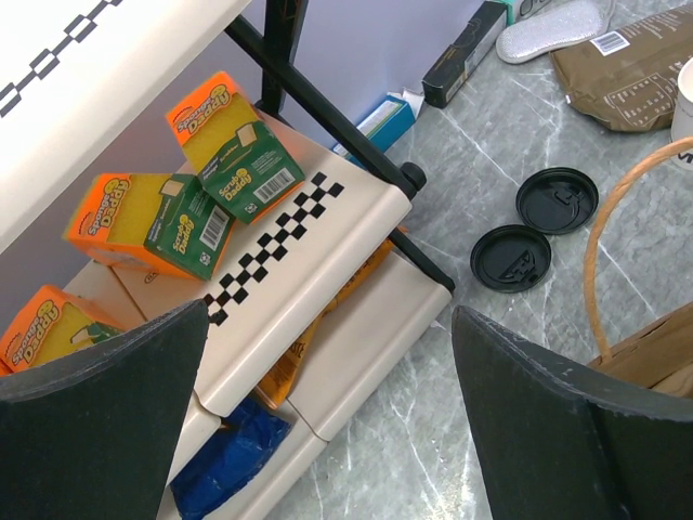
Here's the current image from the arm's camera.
How do pixel (664,142) and pixel (531,480) compare, which is closer to the camera?
Pixel (531,480).
Is pixel (415,294) or pixel (126,306) the nearer one?
Pixel (126,306) is the nearer one.
distance camera pixel (79,296)
Give it in mm.
Its depth is about 434 millimetres.
